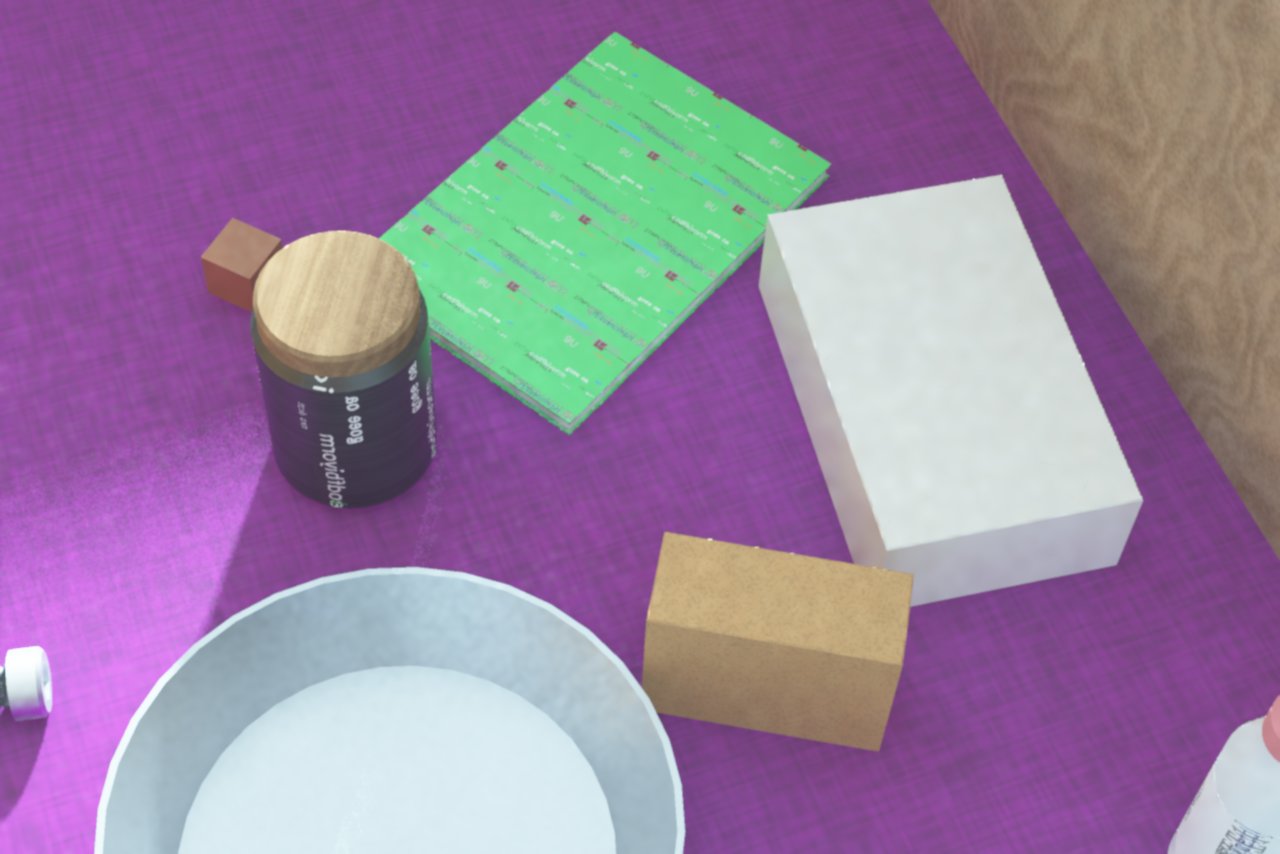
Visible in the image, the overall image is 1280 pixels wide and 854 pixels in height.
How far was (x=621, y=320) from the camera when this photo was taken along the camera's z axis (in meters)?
1.102

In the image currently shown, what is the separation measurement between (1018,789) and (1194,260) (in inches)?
10.36

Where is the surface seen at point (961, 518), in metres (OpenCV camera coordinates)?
(0.142, 0.041, 0.986)

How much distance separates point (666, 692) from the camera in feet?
3.198

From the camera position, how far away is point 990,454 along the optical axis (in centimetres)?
100.6

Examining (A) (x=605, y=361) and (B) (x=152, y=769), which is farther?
(A) (x=605, y=361)

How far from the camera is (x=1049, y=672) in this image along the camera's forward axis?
39.79 inches

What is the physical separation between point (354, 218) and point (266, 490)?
169 mm

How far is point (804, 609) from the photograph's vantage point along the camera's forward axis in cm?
93.0

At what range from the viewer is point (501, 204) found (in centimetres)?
114.1

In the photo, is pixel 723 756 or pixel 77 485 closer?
pixel 723 756

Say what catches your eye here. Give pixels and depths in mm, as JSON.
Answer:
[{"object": "book", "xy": [596, 227], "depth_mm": 1134}]

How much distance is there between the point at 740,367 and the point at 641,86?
183 millimetres

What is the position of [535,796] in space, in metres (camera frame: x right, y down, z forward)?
(-0.045, 0.160, 0.964)

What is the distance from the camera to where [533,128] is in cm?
117.0

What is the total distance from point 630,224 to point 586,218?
2.3cm

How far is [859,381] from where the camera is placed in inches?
40.41

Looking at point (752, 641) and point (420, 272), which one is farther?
point (420, 272)
